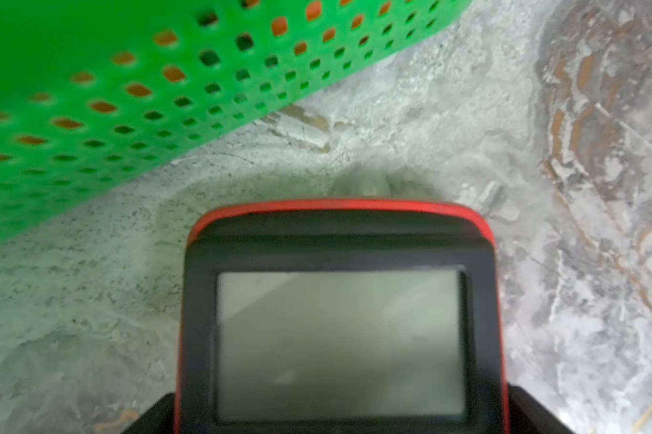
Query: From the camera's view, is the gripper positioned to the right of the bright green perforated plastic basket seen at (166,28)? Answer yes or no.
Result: Yes
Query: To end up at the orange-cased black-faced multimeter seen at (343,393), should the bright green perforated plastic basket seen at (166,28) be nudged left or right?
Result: Right
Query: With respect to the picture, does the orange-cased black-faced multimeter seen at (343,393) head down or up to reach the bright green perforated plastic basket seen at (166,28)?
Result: Up
